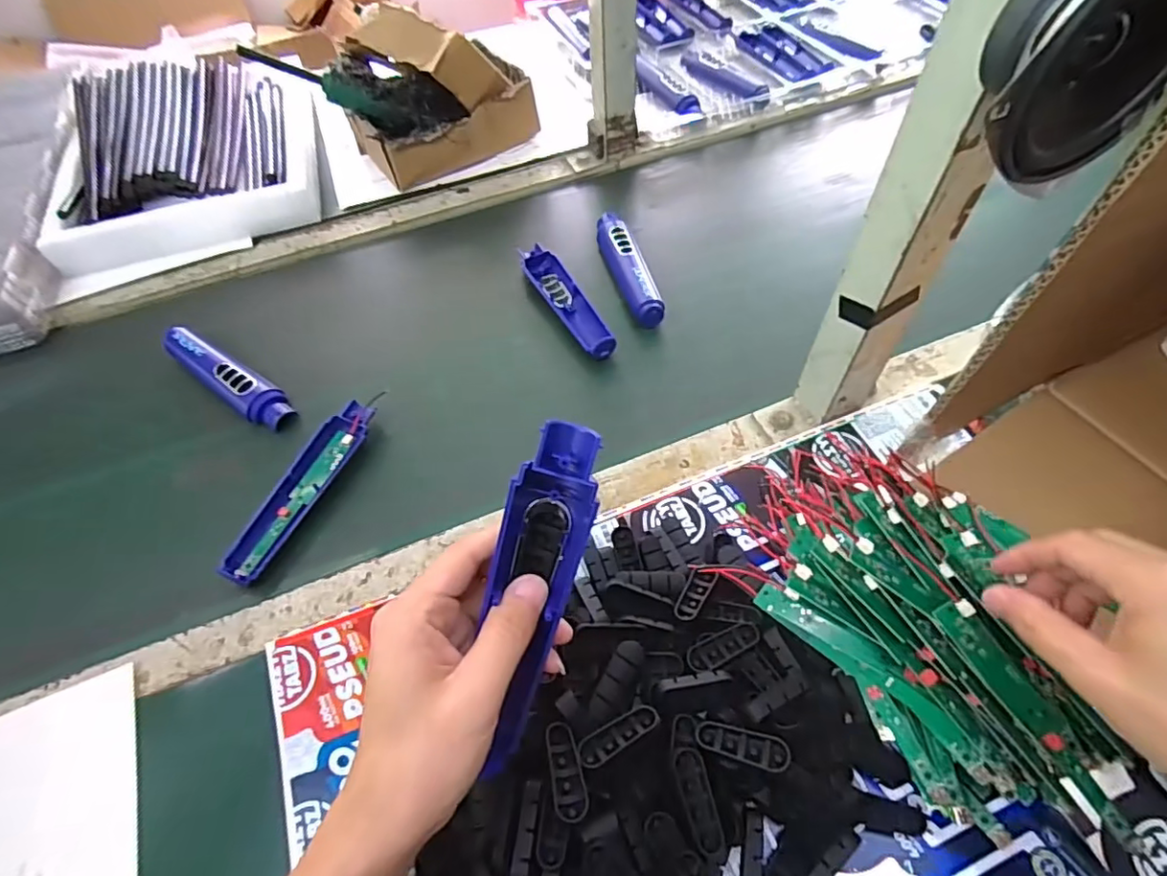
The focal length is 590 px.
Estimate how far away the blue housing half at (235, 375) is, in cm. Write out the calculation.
Edges: (164, 336), (287, 421)
Real size ≈ 14.2 cm
Size in the image = √((287 - 164)² + (421 - 336)²) = 150 px
Depth = focal length · real size / size in the image = 590 · 14.2 / 150 = 55.9 cm
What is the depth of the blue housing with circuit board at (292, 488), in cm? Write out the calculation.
Edges: (385, 391), (236, 583)
Real size ≈ 20.1 cm
Size in the image = √((385 - 236)² + (583 - 391)²) = 243 px
Depth = focal length · real size / size in the image = 590 · 20.1 / 243 = 48.8 cm
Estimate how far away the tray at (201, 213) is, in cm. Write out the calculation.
Edges: (43, 222), (319, 160)
Real size ≈ 36.7 cm
Size in the image = √((319 - 43)² + (222 - 160)²) = 283 px
Depth = focal length · real size / size in the image = 590 · 36.7 / 283 = 76.5 cm
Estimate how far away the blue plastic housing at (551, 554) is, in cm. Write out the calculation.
Edges: (592, 429), (481, 776)
Real size ≈ 17.2 cm
Size in the image = √((592 - 481)² + (776 - 429)²) = 364 px
Depth = focal length · real size / size in the image = 590 · 17.2 / 364 = 27.9 cm
